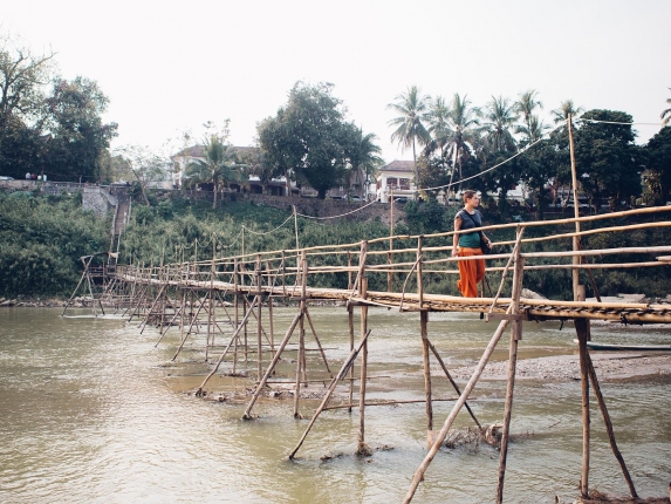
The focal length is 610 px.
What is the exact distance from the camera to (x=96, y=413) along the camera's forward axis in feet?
40.3

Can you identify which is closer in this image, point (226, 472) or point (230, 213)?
point (226, 472)

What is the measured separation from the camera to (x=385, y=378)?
1577cm

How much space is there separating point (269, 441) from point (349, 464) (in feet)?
5.73

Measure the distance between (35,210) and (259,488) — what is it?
39.0 m

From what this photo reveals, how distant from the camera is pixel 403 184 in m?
62.6

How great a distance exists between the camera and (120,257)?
40915mm

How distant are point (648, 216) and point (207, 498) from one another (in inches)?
1594

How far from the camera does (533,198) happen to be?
51738 mm

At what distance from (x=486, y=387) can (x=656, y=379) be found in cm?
471

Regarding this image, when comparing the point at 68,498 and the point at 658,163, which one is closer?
the point at 68,498

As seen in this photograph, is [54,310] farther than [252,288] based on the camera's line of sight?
Yes

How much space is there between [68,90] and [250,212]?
17.2 m

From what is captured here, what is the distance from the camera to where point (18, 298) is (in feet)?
119

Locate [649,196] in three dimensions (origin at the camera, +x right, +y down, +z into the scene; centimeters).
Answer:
(2269, -403, 4555)

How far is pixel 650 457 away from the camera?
9476 millimetres

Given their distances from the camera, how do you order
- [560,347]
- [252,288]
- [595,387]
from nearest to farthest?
[595,387] < [252,288] < [560,347]

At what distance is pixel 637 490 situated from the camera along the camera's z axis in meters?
8.10

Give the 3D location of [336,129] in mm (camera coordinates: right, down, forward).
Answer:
(74, -9481, 47632)

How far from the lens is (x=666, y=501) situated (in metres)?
7.35

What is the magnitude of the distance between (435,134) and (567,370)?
3726 centimetres

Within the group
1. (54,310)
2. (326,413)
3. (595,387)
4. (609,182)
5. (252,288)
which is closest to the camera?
(595,387)

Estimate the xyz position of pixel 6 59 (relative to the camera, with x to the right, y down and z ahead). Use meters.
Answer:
(-25.68, -15.04, 46.85)
